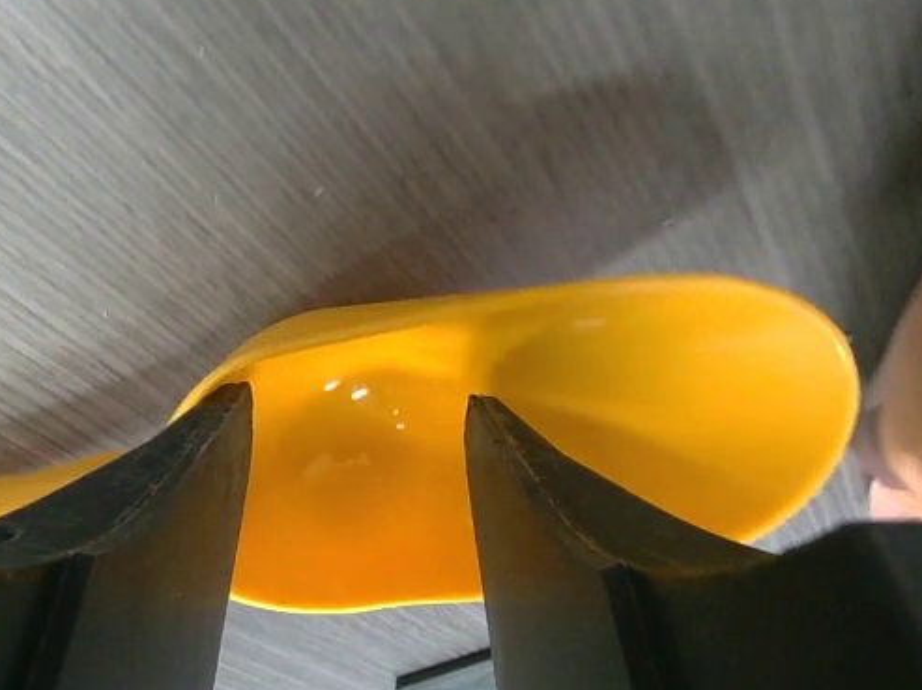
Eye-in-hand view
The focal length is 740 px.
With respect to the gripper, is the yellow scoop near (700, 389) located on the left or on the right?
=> right
